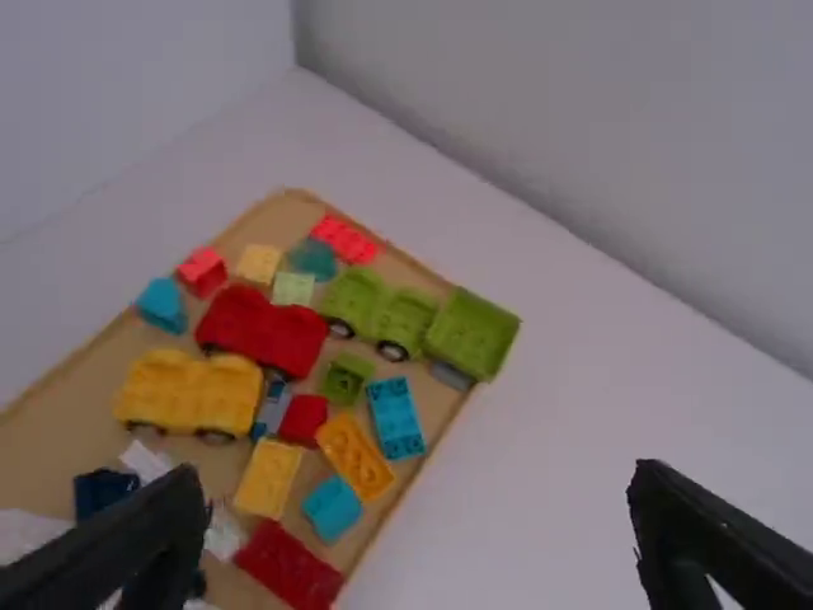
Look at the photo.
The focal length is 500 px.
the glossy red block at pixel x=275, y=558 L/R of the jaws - left
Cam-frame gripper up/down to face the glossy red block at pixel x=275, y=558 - down
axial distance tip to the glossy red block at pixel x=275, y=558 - 14.4 cm
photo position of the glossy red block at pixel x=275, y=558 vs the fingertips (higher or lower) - lower
